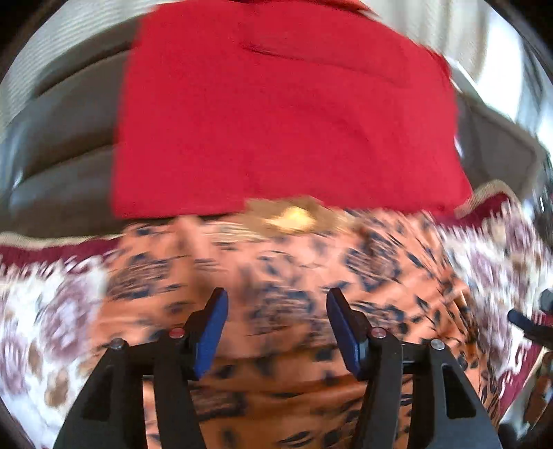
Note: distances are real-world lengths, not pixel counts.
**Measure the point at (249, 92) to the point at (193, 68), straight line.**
0.129 m.

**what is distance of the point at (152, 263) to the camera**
0.247 m.

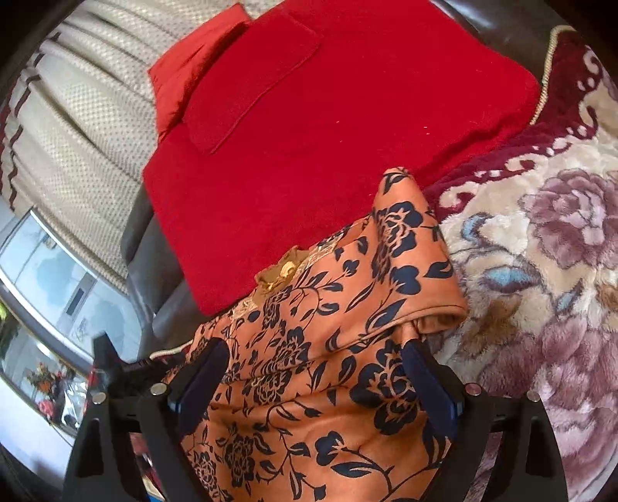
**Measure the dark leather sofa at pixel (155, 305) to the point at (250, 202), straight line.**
0.703 m.

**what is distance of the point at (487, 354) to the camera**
0.135 m.

